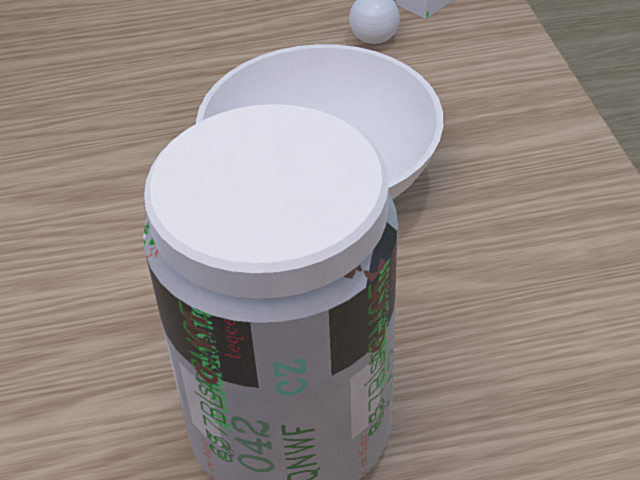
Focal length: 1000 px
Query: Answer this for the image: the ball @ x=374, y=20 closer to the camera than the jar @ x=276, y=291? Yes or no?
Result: No
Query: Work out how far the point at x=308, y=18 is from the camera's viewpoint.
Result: 595 mm
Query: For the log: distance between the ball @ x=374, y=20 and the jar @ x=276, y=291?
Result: 305 mm
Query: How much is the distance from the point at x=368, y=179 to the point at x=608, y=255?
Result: 196 mm
